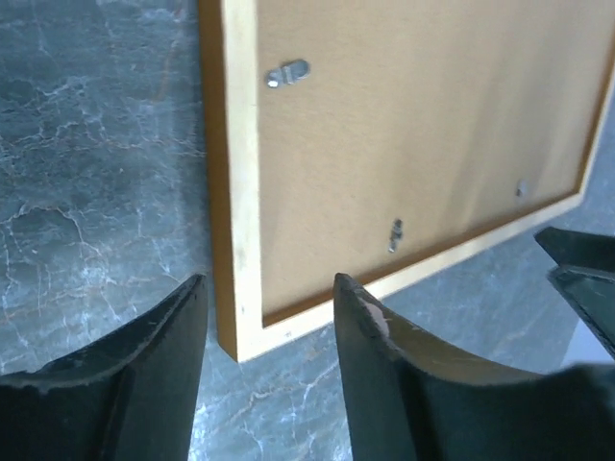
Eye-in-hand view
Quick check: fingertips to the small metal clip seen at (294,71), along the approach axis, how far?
0.096 metres.
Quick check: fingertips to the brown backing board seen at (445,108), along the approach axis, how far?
0.146 metres.
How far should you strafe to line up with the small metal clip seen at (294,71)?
0.012 metres to the right.
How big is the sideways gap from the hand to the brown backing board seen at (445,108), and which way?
0.111 metres to the right.
